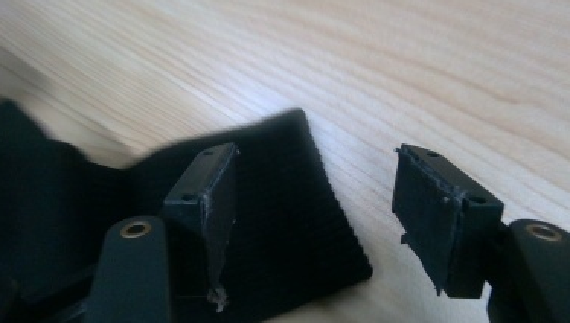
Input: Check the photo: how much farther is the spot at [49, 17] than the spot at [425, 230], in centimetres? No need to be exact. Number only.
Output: 11
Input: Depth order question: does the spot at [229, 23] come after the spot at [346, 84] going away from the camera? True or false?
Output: True.
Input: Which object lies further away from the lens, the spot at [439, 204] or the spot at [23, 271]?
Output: spot at [23, 271]
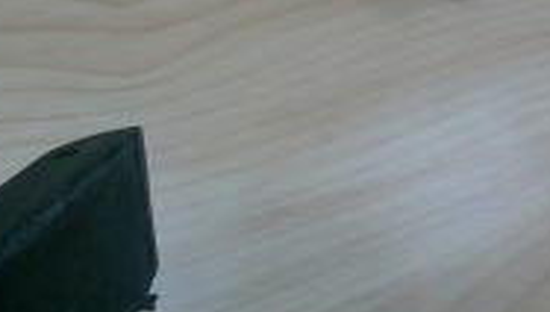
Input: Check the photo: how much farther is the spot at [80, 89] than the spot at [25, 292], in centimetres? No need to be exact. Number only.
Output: 10
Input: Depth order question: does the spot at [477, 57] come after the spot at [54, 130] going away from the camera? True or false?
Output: True.
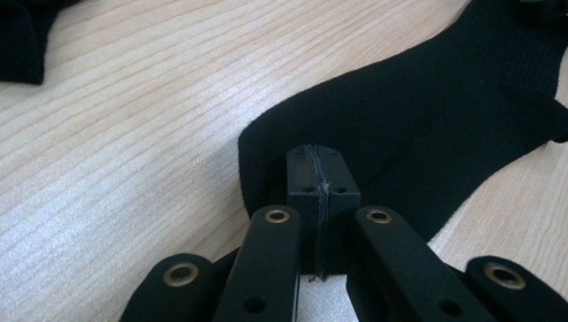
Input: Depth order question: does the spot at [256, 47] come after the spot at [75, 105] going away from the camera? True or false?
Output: True.
